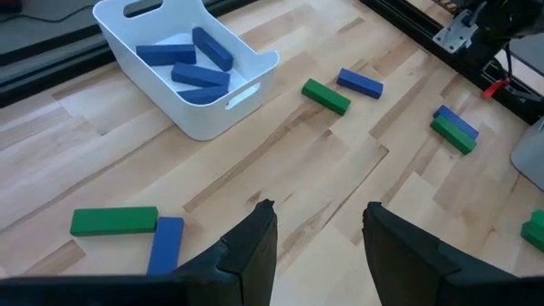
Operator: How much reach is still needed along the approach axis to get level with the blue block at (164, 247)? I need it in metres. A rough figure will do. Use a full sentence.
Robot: Measured along the approach axis, the fingertips are short of the blue block at (164, 247) by 0.15m.
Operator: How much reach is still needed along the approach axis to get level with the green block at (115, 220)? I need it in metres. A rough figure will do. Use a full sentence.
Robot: Measured along the approach axis, the fingertips are short of the green block at (115, 220) by 0.16m.
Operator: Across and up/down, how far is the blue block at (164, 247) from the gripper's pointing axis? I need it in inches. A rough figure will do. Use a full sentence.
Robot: The alignment correction needed for the blue block at (164, 247) in the end effector's frame is 5in to the left and 5in down.
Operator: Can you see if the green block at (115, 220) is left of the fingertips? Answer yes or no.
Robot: yes
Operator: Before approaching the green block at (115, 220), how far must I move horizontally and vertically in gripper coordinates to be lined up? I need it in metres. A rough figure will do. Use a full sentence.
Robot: Aligning the claw with the green block at (115, 220) in the tool frame takes 0.19m to the left and 0.10m down.
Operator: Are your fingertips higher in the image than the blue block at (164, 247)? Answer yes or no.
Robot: Yes.
